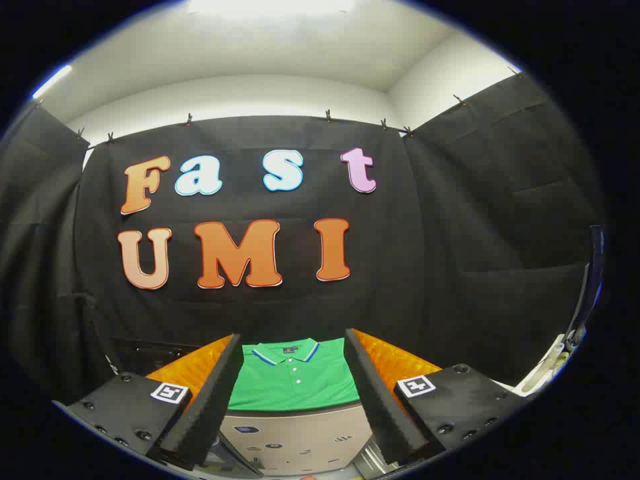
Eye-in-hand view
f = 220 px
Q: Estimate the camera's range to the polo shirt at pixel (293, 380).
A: 360 millimeters.
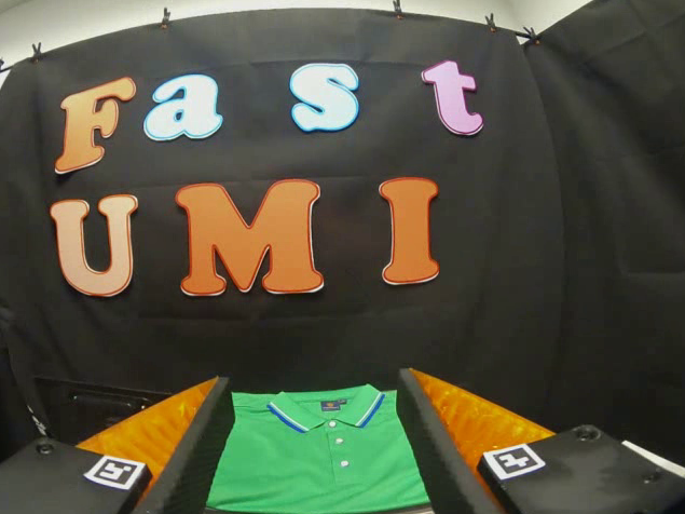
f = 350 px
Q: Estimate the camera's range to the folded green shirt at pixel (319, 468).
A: 345 millimeters.
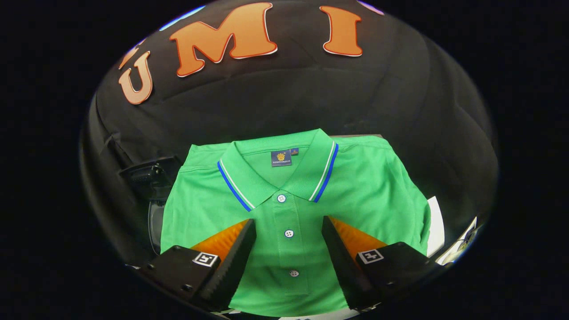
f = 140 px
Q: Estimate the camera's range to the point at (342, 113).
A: 616 millimeters.
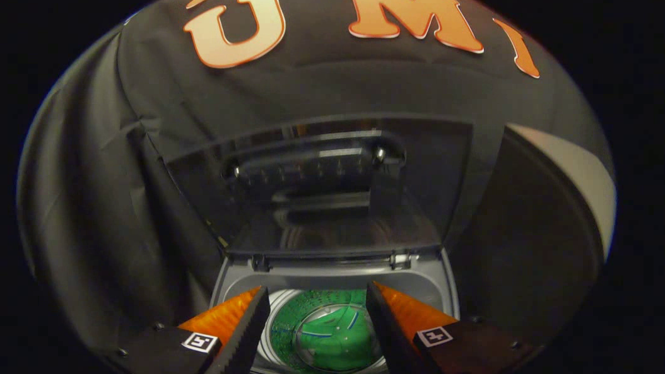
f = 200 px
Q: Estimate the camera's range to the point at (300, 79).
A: 437 millimeters.
